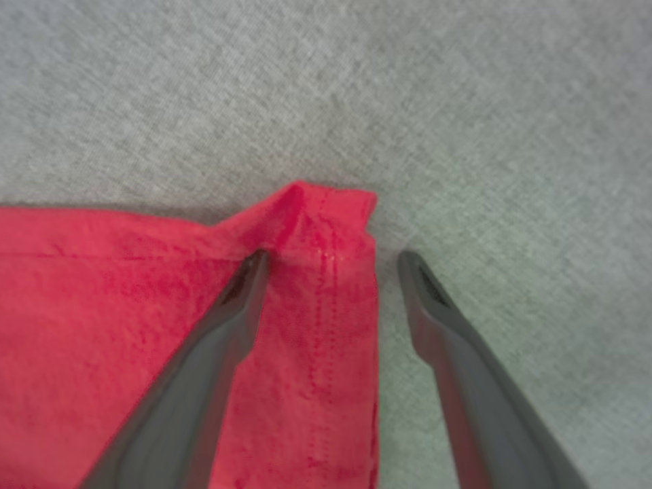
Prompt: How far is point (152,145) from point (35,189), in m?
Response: roughly 0.045 meters

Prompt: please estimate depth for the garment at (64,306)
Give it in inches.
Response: roughly 4.7 inches

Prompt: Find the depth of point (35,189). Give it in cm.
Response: roughly 10.9 centimeters

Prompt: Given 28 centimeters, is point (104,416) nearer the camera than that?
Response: yes

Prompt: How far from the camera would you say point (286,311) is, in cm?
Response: roughly 11.3 centimeters

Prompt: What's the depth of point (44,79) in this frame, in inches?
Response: roughly 3.9 inches

